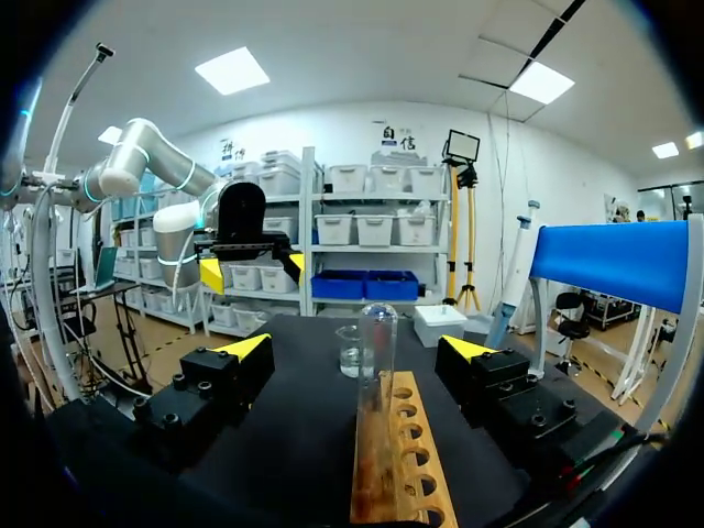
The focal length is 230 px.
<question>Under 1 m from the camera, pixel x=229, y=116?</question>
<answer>No.</answer>
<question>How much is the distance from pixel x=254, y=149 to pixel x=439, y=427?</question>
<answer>2.96 m.</answer>
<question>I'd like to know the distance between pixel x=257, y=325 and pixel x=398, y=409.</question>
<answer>2.02 m.</answer>
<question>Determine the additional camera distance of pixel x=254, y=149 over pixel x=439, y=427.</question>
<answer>2.15 m.</answer>
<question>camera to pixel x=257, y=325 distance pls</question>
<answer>1.91 m.</answer>
